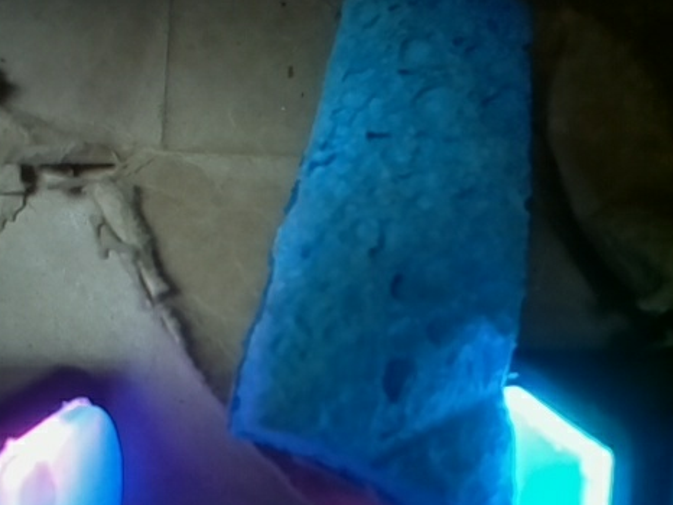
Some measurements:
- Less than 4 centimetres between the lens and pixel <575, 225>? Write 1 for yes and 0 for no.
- 0
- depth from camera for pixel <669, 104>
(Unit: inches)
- 2.8 inches
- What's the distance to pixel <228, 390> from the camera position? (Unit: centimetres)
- 6.9 centimetres
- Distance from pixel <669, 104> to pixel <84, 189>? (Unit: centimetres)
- 8.8 centimetres
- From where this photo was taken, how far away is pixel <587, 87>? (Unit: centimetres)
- 7.5 centimetres
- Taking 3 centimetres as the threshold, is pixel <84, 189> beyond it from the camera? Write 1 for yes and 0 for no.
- 1
